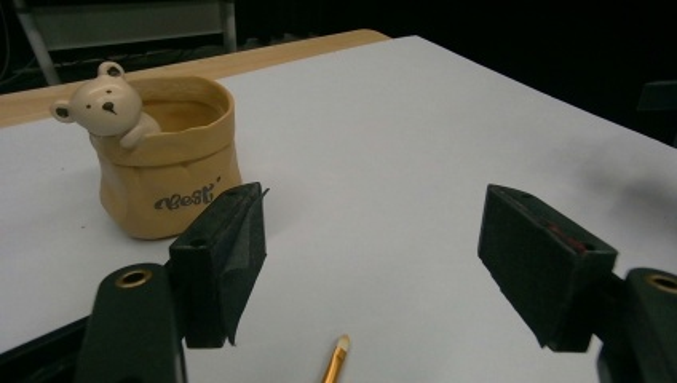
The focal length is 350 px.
Prompt: Estimate depth: the pot located at (168, 168).
Response: 18.6 cm.

Prompt: Estimate depth: the surface at (51, 51).
Response: 131.8 cm.

Prompt: Estimate depth: the surface at (436, 310).
Response: 21.0 cm.

Prompt: Estimate depth: the surface at (134, 117).
Response: 16.3 cm.

Prompt: Estimate depth: the surface at (384, 205).
Response: 27.2 cm.

Prompt: Estimate depth: the surface at (117, 235).
Response: 21.7 cm.

